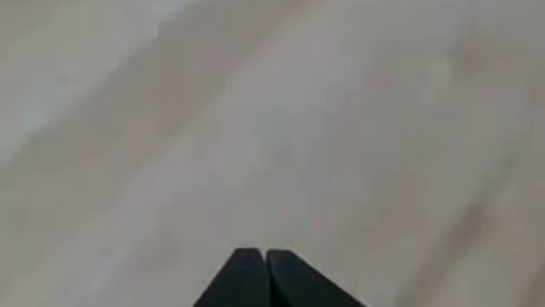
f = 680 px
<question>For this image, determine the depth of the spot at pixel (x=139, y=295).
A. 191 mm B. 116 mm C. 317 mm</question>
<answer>C</answer>
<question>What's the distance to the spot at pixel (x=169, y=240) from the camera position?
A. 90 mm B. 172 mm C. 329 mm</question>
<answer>C</answer>
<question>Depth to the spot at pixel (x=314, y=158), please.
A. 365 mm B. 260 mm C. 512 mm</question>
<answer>A</answer>
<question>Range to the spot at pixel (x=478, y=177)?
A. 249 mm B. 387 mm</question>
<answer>B</answer>
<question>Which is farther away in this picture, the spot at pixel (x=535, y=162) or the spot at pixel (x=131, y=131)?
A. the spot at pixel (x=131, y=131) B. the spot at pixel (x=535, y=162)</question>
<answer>B</answer>
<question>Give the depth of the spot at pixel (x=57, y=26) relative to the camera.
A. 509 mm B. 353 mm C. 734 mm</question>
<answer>B</answer>
